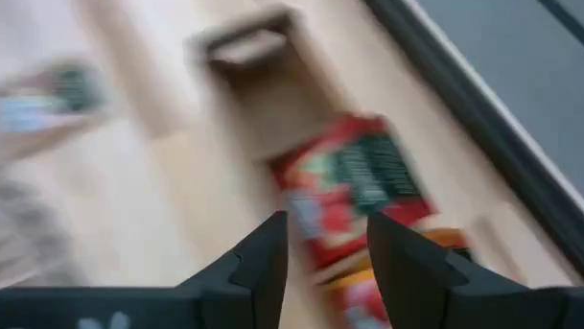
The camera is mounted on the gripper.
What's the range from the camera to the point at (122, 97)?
250 millimeters
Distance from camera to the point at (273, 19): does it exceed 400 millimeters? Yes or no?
No
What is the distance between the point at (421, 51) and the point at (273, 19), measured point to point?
135 millimeters
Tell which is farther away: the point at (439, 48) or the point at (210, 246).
The point at (439, 48)
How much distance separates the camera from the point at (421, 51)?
262 millimeters
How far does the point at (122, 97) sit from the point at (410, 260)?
253 millimeters
